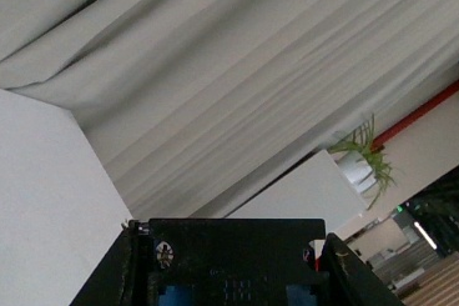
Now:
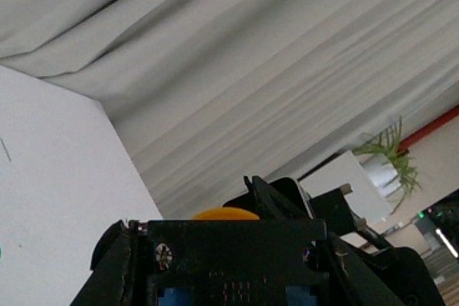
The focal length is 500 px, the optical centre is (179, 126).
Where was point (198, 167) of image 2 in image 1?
[174, 172]
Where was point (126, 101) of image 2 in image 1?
[98, 108]
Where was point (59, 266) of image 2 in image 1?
[30, 278]
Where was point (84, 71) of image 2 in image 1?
[54, 80]
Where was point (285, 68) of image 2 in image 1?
[254, 70]
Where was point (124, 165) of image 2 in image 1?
[97, 173]
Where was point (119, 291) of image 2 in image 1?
on the gripper
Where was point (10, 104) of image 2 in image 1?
out of view
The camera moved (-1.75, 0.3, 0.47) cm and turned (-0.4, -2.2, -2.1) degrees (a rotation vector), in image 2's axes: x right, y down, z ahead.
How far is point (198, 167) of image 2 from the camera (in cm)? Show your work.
Same point in image 1: (174, 172)
Lens distortion: small
Without the rotation = (174, 172) rotated by (0.4, 2.2, 2.1) degrees = (192, 169)
Parallax in x = 192 - 198 = -6 px, too small to triangulate
Depth by eye ~ 140.9 cm
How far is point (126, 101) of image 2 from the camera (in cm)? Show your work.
Same point in image 1: (98, 108)
Lens distortion: small
Without the rotation = (98, 108) rotated by (0.4, 2.2, 2.1) degrees = (118, 102)
Parallax in x = 118 - 126 = -8 px, too small to triangulate
Depth by eye ~ 101.8 cm
